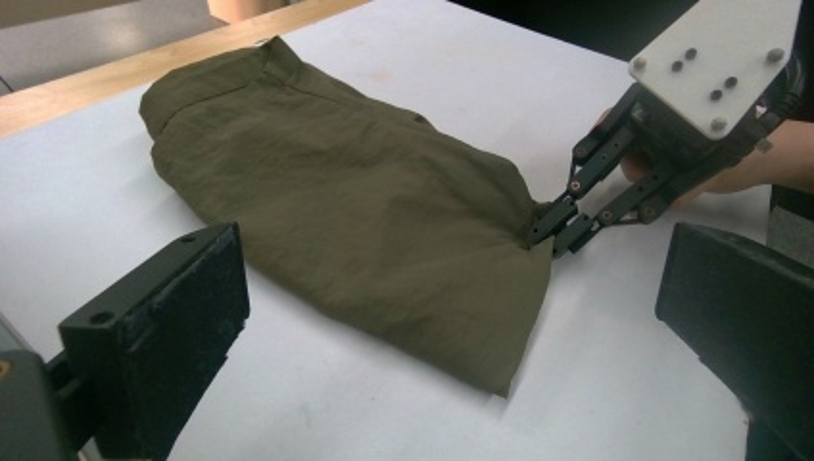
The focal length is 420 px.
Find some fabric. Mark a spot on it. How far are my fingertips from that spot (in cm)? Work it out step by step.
Where the fingertips would meet: at (444, 238), depth ≈ 11.2 cm
Fabric: at (383, 212), depth ≈ 24.5 cm
Ahead = object depth − fingertip depth = 24.5 − 11.2 = 13.3 cm
Right of the fingertips ≈ -2.4 cm
Down from the fingertips ≈ -1.3 cm
Straight-line distance = √(ahead² + right² + down²) = √(13.3² + (-2.4)² + (-1.3)²) = 13.6 cm
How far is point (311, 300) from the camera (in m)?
0.227
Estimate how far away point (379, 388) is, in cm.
20.8
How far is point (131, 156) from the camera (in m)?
0.309
